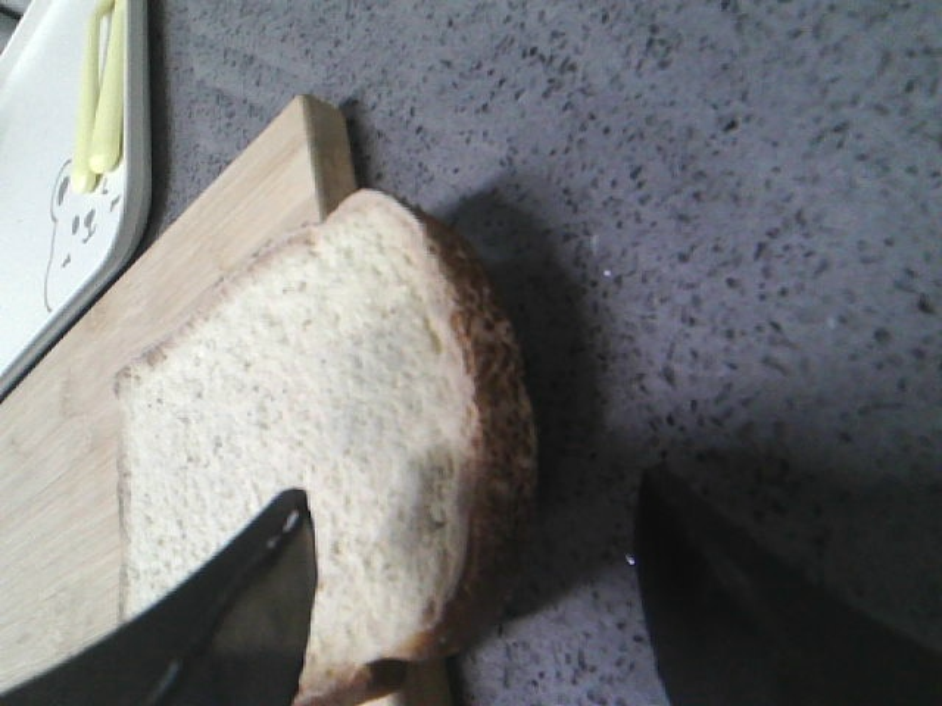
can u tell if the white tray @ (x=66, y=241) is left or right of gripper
left
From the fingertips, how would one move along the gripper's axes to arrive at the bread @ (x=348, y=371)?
left 0.028 meters, up 0.010 meters and forward 0.043 meters
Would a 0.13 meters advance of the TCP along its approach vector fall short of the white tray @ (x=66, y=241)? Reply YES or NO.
YES
